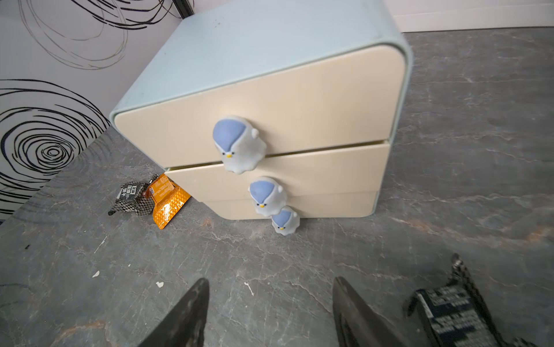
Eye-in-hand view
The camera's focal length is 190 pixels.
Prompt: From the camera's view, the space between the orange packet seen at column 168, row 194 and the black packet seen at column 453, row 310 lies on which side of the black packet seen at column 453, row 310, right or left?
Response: left

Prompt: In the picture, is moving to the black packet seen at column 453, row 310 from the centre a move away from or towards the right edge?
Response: towards

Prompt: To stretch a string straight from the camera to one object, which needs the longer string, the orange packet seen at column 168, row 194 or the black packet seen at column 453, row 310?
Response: the orange packet

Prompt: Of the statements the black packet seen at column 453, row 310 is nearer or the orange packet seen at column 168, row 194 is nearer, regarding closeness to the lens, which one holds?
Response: the black packet is nearer

